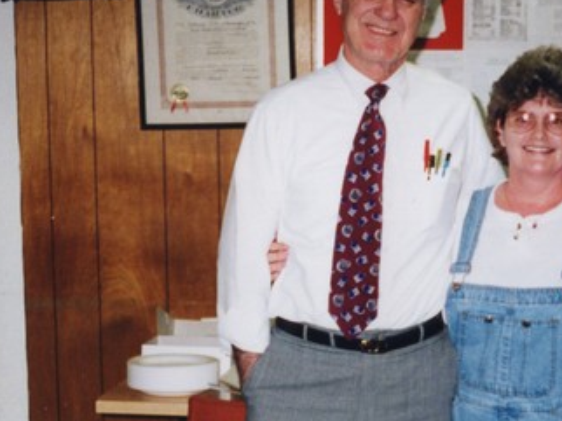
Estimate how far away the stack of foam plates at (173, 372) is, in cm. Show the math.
Opposite edges: (126, 375), (219, 375)
Actual size ≈ 26.4 cm
Size in the image = 219 - 126 = 93 px
Focal length ≈ 1030 px
Distance from the camera = focal length · actual size / size in the image = 1030 · 26.4 / 93 = 292.4 cm
